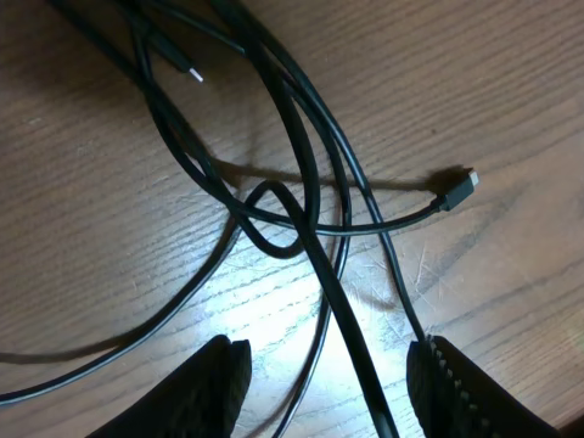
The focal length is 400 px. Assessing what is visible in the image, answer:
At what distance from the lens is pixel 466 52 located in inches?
6.97

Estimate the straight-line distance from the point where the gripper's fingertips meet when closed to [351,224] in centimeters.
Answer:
10.1

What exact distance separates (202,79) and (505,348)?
22.9cm

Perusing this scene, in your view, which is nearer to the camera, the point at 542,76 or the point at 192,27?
the point at 192,27

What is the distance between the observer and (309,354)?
8.34 inches

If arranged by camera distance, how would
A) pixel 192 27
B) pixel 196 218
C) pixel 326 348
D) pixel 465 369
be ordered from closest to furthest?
pixel 465 369 < pixel 192 27 < pixel 196 218 < pixel 326 348

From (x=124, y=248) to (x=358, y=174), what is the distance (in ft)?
0.357

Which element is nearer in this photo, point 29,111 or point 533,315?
point 29,111

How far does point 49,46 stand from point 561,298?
291 mm

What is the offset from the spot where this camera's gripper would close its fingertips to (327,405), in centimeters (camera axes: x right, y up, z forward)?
(1.2, -7.3, 13.0)

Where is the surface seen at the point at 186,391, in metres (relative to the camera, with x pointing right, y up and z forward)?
(-0.018, -0.030, 0.070)

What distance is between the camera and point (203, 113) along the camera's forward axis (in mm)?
168

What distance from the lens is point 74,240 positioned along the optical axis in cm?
17.5

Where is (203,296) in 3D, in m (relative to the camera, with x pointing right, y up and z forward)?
(-0.041, -0.037, 0.193)

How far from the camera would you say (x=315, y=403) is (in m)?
0.222

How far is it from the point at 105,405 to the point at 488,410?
7.73 inches

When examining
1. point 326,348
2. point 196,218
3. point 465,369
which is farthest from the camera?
point 326,348

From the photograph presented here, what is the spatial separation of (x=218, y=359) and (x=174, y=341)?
0.396 ft

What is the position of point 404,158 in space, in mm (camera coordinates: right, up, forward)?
(55, 29, 188)

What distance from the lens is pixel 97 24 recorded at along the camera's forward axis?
153 millimetres

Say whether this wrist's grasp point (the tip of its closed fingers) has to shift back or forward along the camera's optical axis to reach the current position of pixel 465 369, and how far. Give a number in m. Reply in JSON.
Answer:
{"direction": "back", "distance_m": 0.022}

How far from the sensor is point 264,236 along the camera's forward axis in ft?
0.615

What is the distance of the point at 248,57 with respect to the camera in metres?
0.157

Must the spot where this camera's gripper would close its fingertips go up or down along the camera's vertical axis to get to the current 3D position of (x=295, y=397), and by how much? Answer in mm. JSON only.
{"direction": "down", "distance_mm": 64}

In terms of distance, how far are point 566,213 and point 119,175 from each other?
9.18 inches

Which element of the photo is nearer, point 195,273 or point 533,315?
point 195,273

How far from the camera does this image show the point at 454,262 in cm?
21.0
